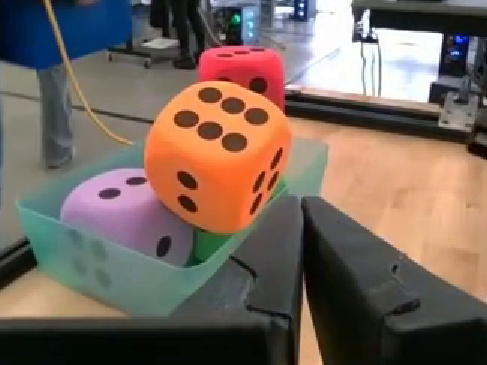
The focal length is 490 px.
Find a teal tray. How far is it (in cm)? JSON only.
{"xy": [129, 280], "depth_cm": 34.2}
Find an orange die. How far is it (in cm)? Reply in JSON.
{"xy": [219, 135], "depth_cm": 31.2}
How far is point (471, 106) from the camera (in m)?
0.782
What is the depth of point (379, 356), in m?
0.061
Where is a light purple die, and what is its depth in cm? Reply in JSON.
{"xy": [113, 207], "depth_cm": 36.1}
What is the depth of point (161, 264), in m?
0.314
